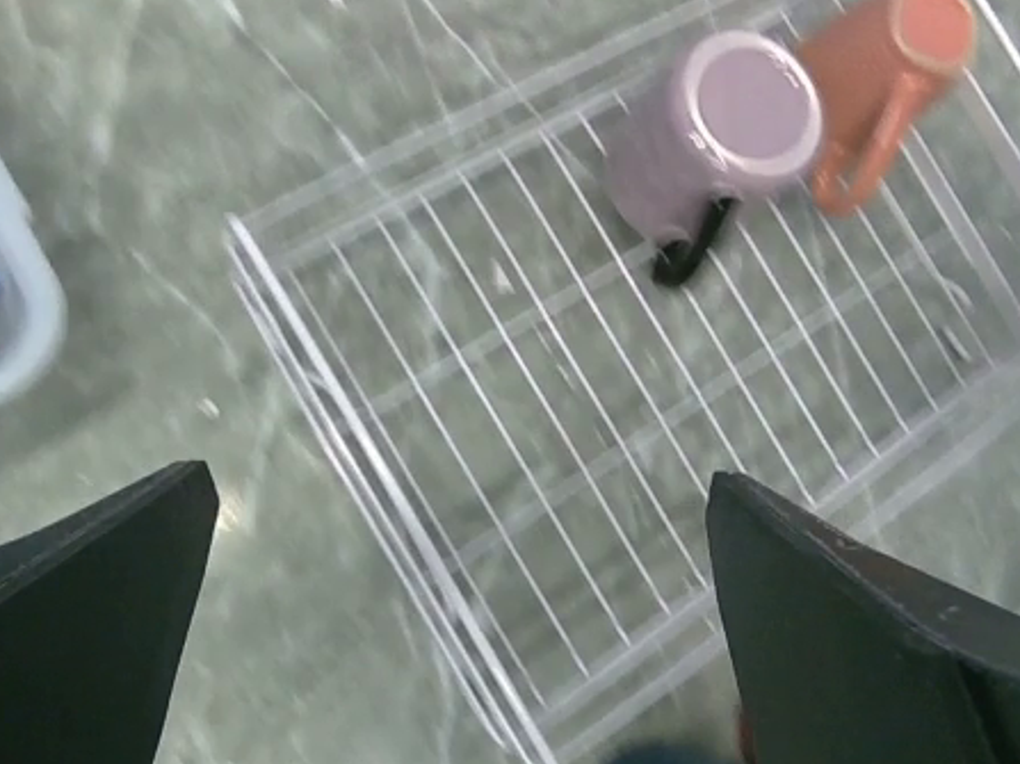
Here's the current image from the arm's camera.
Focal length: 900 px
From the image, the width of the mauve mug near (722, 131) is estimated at 7.4 cm.
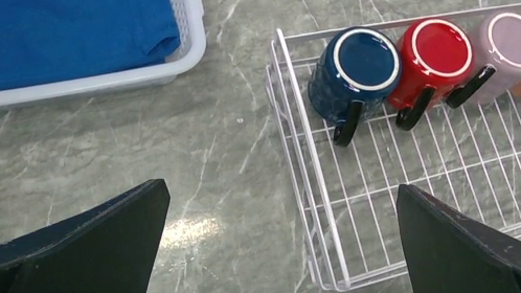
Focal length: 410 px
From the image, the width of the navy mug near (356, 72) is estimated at 8.1 cm.
